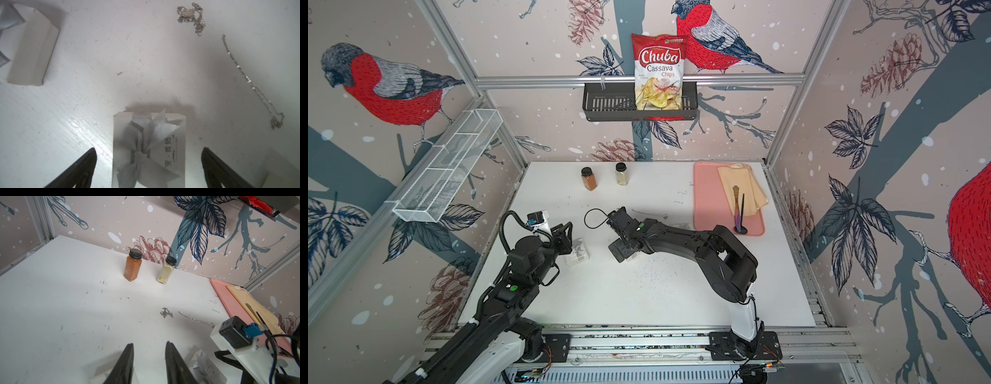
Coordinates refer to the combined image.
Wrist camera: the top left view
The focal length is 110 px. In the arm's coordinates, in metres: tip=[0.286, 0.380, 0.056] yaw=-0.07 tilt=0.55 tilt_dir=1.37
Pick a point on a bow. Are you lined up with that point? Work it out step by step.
Bow: at (131, 137)
Where the gripper would land: (149, 150)
Offset right in the image ≈ -0.017 m
Offset up in the image ≈ 0.011 m
Image right, in the arm's axes = (cos(yaw), sin(yaw)) = (cos(-0.07), sin(-0.07)) = (0.998, -0.070)
Image up, in the arm's axes = (-sin(yaw), cos(yaw)) = (0.070, 0.998)
Move = offset right × image right + offset up × image up = -0.017 × (0.998, -0.070) + 0.011 × (0.070, 0.998) = (-0.016, 0.012) m
Target = tip + move = (0.286, 0.380) + (-0.016, 0.012) = (0.270, 0.392) m
Distance to move = √((-0.016)² + 0.012²) = 0.02000 m
Lined up (within 0.02 m)? 0.02000 ≥ 0.02, so no
